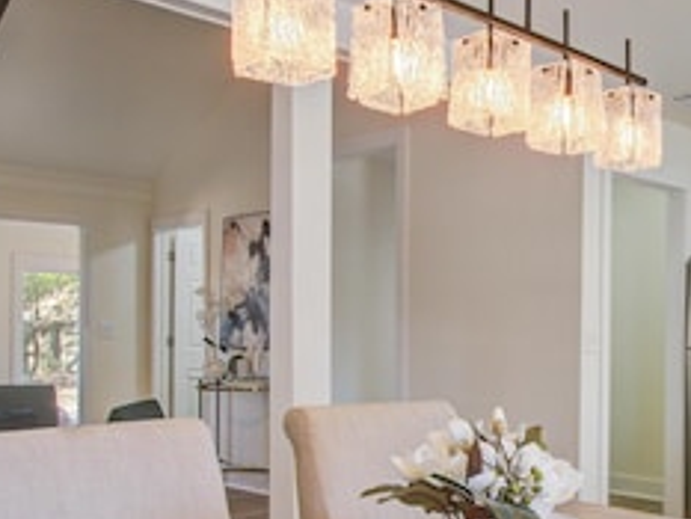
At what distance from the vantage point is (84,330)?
8.00 m

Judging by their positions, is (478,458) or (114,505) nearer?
(478,458)

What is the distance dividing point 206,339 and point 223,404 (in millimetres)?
597

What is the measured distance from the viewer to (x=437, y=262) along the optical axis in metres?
5.13

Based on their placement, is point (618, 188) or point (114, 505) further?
point (618, 188)

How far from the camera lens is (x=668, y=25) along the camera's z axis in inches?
131

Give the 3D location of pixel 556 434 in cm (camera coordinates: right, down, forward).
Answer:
(106, 89, 432)

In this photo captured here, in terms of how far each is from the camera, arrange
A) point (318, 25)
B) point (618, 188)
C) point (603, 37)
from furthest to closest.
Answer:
point (618, 188)
point (603, 37)
point (318, 25)

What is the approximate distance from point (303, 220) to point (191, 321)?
4.72 m

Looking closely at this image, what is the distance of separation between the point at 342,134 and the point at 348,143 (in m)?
0.08

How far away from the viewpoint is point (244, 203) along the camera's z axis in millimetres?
7073

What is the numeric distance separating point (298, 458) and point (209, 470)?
205 millimetres

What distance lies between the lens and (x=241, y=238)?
6.98 m

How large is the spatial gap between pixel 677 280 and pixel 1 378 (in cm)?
651

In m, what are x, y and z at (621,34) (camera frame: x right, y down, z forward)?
(1.12, -0.92, 3.49)

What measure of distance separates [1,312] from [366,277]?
14.5 feet

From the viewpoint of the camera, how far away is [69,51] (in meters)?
6.54

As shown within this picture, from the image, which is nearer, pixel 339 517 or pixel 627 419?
pixel 339 517

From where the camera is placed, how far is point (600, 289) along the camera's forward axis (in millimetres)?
4317

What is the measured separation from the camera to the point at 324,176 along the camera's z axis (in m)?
3.43

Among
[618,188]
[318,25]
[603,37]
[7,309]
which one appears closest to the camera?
[318,25]

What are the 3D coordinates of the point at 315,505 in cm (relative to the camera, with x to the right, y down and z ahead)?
(-6, 55, 201)

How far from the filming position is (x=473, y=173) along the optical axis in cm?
493
